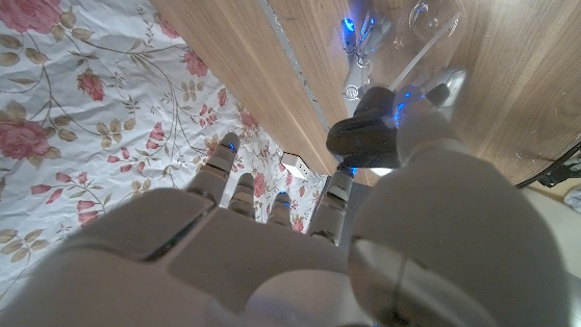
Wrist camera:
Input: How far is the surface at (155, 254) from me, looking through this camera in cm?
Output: It's about 6cm away.
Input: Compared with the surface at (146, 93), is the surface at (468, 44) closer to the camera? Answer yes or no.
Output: yes
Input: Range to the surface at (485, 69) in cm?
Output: That's 30cm.
